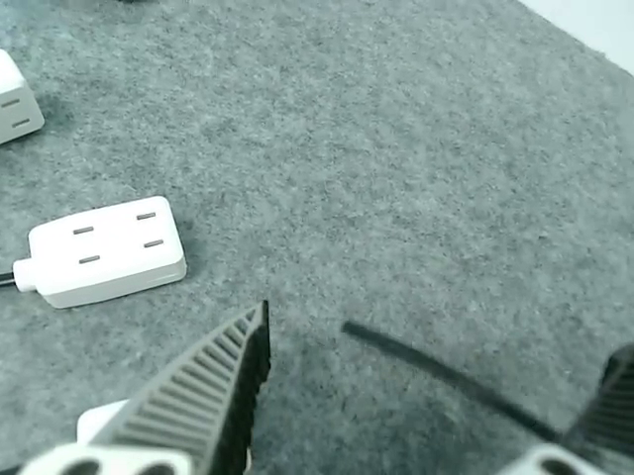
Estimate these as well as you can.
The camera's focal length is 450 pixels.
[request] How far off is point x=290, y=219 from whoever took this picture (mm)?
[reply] around 210 millimeters
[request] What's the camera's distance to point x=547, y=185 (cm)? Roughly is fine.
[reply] around 27 centimeters
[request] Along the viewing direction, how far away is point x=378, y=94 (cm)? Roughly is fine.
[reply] around 27 centimeters
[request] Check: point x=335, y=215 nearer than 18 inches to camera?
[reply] yes
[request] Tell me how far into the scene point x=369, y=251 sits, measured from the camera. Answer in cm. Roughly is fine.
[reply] around 21 centimeters
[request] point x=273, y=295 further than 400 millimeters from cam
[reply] no
